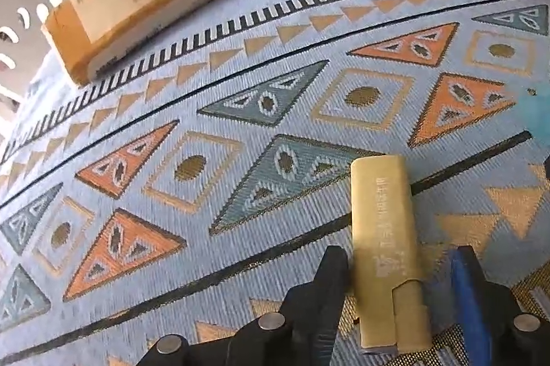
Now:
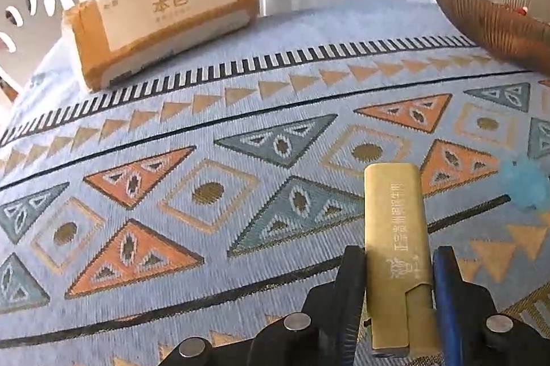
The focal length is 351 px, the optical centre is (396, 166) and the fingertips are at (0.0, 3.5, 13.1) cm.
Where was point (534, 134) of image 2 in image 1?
out of view
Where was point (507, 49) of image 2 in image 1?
out of view
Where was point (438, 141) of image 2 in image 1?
[445, 74]
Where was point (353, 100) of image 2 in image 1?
[346, 42]
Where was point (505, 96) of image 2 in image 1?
[520, 20]
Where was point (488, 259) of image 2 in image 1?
[509, 211]
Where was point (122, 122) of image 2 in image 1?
[110, 110]
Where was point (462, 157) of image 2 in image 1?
[473, 90]
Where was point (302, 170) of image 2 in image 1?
[288, 127]
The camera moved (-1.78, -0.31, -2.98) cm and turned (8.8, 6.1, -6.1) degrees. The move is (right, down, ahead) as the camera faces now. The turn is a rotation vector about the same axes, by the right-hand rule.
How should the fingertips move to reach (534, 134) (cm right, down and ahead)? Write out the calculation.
In image 1: out of view, so can't triangulate
Depth by eye ≈ 26.2 cm
Right of the camera ≈ 10.9 cm
Down from the camera ≈ -2.5 cm
Offset = (right, down, depth) − fingertips = (10.9, -2.5, 26.2) − (0.0, 3.5, 13.1) = (10.9, -6.0, 13.1) cm
Would the fingertips close on that exact spot? no
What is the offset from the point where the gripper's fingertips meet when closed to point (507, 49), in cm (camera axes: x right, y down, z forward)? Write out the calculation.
In image 1: out of view, so can't triangulate
Depth by eye ≈ 30.6 cm
Right of the camera ≈ 10.5 cm
Down from the camera ≈ -11.1 cm
Offset = (right, down, depth) − fingertips = (10.5, -11.1, 30.6) − (0.0, 3.5, 13.1) = (10.5, -14.6, 17.5) cm
Would the fingertips close on that exact spot? no
